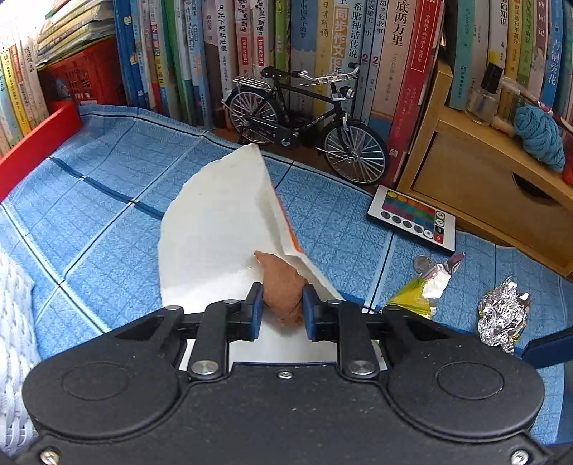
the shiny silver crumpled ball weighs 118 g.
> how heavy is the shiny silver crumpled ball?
it weighs 118 g.
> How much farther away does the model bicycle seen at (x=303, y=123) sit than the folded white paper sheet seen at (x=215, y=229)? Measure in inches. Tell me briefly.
Roughly 2.6 in.
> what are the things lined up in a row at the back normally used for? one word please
reading
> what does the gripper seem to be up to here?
it seems to be picking up a small crumpled brown piece of litter.
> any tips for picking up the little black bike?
hold it gently by the frame so the thin wheels and handlebars don't bend.
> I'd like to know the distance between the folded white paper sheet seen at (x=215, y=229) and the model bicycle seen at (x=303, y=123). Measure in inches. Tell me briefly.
I'd say 5.2 in.
